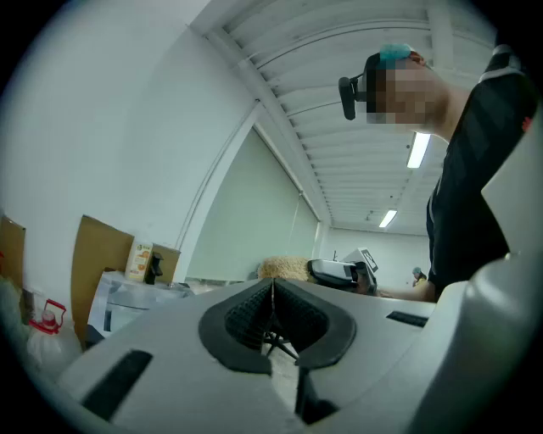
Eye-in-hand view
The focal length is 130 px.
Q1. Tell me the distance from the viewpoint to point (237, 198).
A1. 141.7 cm

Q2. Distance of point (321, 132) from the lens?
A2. 170.8 cm

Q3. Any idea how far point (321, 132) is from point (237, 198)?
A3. 163.3 cm

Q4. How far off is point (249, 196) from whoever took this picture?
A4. 157.0 cm

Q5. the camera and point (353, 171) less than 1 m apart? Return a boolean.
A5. False

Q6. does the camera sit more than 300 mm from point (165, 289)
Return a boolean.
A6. True

